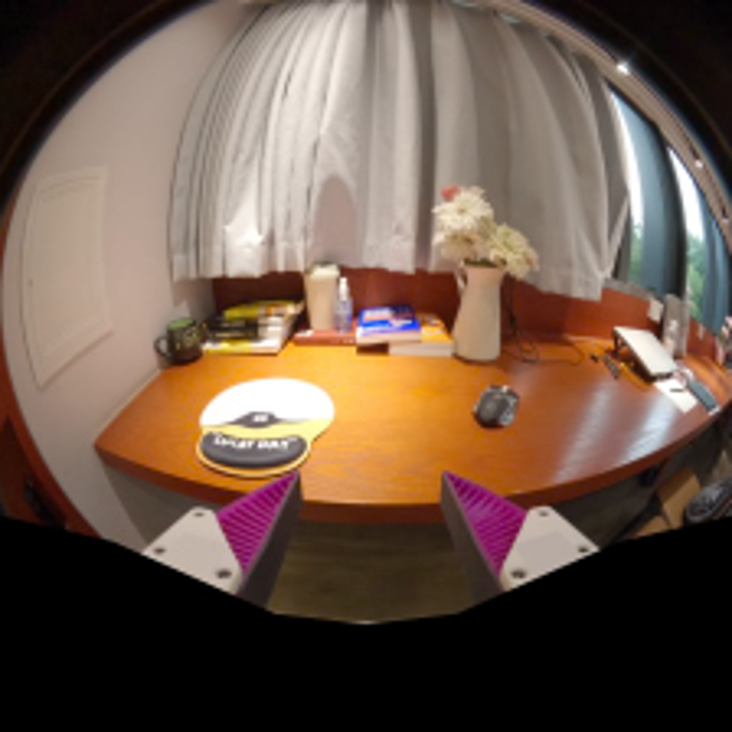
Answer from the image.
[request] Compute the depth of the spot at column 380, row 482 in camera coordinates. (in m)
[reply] 0.332 metres
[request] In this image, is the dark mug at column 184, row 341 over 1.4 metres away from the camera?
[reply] No
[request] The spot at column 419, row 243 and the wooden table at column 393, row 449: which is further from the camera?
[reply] The spot at column 419, row 243
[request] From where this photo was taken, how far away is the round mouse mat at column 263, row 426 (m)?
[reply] 0.417 metres
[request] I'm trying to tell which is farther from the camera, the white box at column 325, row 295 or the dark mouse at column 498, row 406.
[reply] The white box
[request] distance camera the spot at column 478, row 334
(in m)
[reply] 0.609 metres
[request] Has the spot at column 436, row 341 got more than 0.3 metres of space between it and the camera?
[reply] Yes
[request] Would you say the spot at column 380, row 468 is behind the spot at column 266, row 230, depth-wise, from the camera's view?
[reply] No
